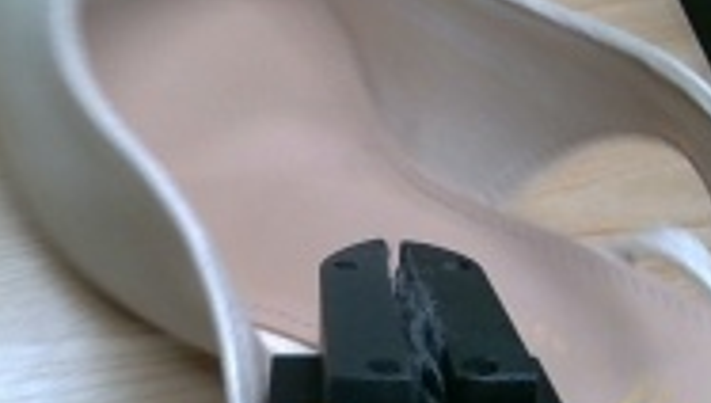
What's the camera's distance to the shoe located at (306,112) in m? 0.178
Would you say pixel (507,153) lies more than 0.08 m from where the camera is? yes
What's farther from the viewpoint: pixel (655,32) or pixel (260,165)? pixel (655,32)
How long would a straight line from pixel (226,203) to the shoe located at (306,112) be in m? 0.028
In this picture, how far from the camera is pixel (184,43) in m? 0.171
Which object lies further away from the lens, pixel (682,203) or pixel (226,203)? pixel (682,203)
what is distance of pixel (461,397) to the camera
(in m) 0.082
